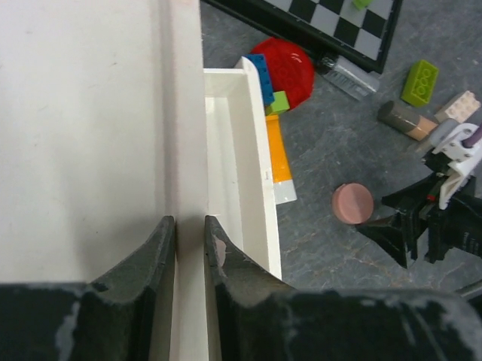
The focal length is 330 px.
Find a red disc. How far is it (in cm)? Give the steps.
Location: (290, 67)
Endpoints: (270, 38), (306, 99)
Apparent size = √((306 - 270)² + (99 - 38)²) = 71 px
Real size ≈ 9.5 cm
Distance = focal length × real size / apparent size = 330 × 9.5 / 71 = 44.2 cm
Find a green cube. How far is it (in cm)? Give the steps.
Location: (423, 73)
Endpoints: (407, 79), (434, 88)
Apparent size = √((434 - 407)² + (88 - 79)²) = 28 px
Real size ≈ 4.1 cm
Distance = focal length × real size / apparent size = 330 × 4.1 / 28 = 48.3 cm
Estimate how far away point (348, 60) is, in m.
0.446
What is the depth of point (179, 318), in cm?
14.7
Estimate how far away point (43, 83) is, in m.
0.157
